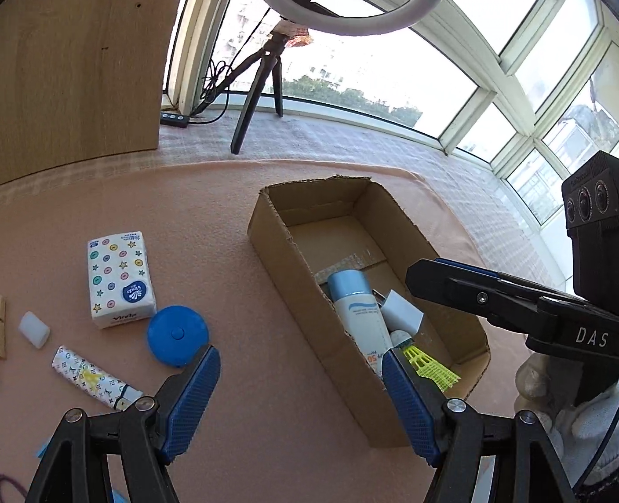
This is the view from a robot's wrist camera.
As far as I can tell, the yellow shuttlecock at [430, 365] is 212 millimeters from the camera.
The distance between the lens and the blue round tape measure at [176, 335] is 181 millimeters.
In camera coordinates, pixel [277, 486] has a depth of 146 millimeters.
Measured point to point, pixel [277, 486] and the blue round tape measure at [176, 335] are 142 millimeters apart.
The range from the camera to the cardboard box at [269, 249] is 245 millimeters.
Between the tissue pack at [120, 280] and the white sunscreen bottle at [359, 315], the one that comes first in depth is the tissue pack.
In the real scene, the patterned tube at [95, 379] and the white sunscreen bottle at [359, 315] are separated by 227 millimeters, point to point.
